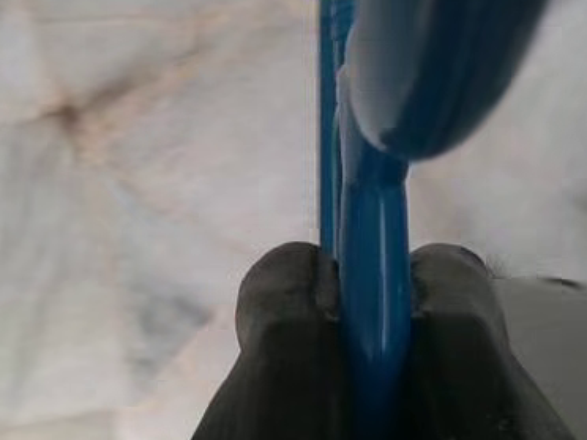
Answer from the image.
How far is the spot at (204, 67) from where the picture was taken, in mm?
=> 676
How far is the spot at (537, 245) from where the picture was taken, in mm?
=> 611
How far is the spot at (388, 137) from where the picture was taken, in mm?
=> 69
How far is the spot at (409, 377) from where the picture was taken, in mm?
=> 69
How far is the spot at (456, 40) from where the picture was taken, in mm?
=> 61
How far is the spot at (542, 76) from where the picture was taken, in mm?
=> 613
